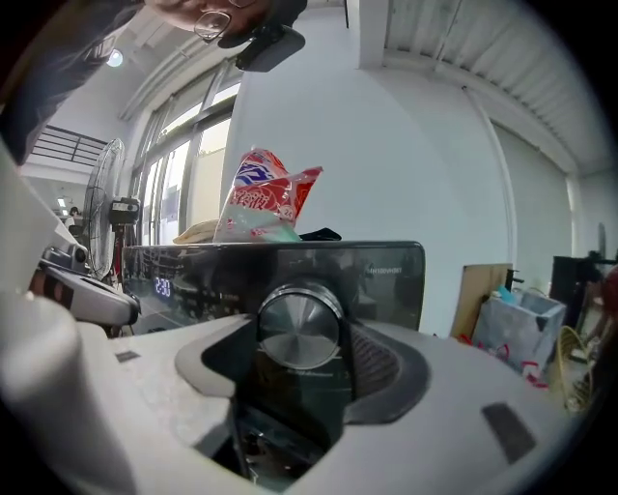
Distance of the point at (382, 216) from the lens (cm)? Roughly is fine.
About 79 cm

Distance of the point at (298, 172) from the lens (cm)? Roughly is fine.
About 25 cm

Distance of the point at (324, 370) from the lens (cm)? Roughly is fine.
About 9 cm

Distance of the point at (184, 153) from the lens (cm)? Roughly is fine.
About 152 cm

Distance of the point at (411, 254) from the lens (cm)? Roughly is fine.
About 10 cm

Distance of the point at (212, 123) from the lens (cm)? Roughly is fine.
About 141 cm

